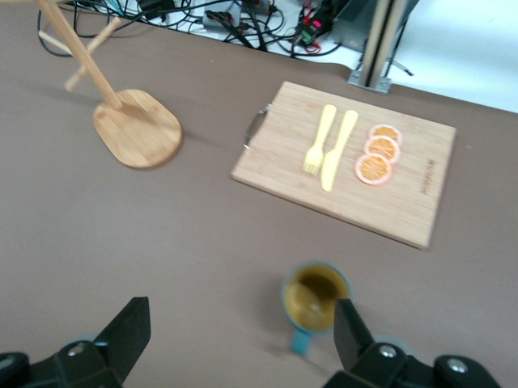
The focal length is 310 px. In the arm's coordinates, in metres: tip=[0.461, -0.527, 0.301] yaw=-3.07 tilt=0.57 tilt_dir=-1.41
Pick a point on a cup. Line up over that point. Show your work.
Cup: at (316, 295)
Where the gripper would land: (270, 343)
Gap right in the image ≈ 0.065 m
Gap up in the image ≈ 0.055 m
Image right, in the arm's axes = (cos(yaw), sin(yaw)) = (cos(-3.07), sin(-3.07)) = (-0.997, -0.072)
Image up, in the arm's axes = (-sin(yaw), cos(yaw)) = (0.072, -0.997)
Move = gap right * image right + gap up * image up = 0.065 * (-0.997, -0.072) + 0.055 * (0.072, -0.997) = (-0.061, -0.060) m
Target = tip + move = (0.461, -0.527) + (-0.061, -0.060) = (0.400, -0.587) m
Distance to move = sqrt((-0.061)^2 + (-0.060)^2) = 0.086 m
Already lined up (within 0.02 m)? 0.086 >= 0.02, so no
